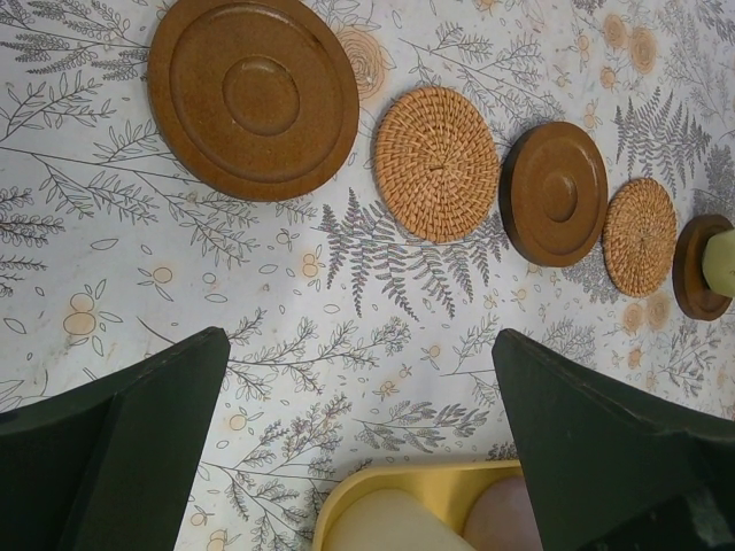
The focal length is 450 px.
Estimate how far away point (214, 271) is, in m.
0.233
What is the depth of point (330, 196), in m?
0.261
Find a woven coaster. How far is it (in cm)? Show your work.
Pixel: (438, 165)
Endpoints: (412, 92), (460, 237)
Size in the image = √((460 − 412)² + (237 − 92)²) = 153 px
True size ≈ 9.7 cm
Depth = focal length × true size ÷ size in the image = 450 × 9.7 ÷ 153 = 28.5 cm
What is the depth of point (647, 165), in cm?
40.3
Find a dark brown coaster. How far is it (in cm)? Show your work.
Pixel: (697, 301)
Endpoints: (701, 319), (702, 216)
Size in the image = √((702 − 701)² + (319 − 216)²) = 103 px
True size ≈ 10.4 cm
Depth = focal length × true size ÷ size in the image = 450 × 10.4 ÷ 103 = 45.4 cm
